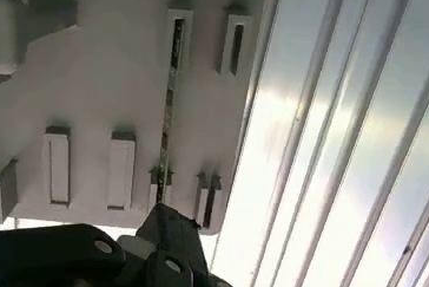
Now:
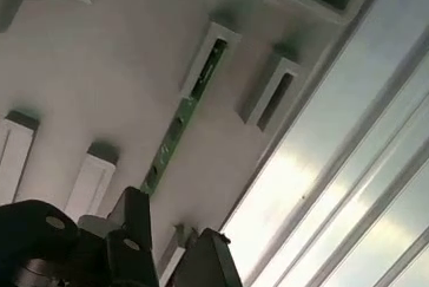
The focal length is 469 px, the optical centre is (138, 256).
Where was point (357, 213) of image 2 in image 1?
[345, 119]
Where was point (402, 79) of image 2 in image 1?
out of view
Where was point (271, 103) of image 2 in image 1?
[235, 52]
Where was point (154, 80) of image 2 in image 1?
[144, 68]
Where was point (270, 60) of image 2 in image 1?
[225, 21]
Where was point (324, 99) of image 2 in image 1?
[282, 35]
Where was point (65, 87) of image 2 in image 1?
[81, 96]
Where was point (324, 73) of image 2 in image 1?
[274, 15]
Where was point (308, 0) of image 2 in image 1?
out of view
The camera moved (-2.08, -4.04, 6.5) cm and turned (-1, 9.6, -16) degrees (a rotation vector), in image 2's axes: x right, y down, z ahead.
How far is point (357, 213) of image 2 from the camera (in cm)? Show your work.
Match in image 1: (345, 119)
Lens distortion: small
With the camera's turn undone = (345, 119) rotated by (1, -9.6, 16) degrees = (287, 167)
Parallax in x = 287 - 357 = -70 px
Pixels from centre = 287 - 138 = 149 px
Depth = (focal length * move right - pixels from centre * move ahead) / parallax = (469 * (-2.08) - 149 * 6.5) / (-70) = (-975.52 - 968.5) / (-70) = -1944.02 / (-70) = 27.8 cm
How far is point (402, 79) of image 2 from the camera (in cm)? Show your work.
Match in image 1: out of view, so can't triangulate
Estimated depth ~ 24.2 cm
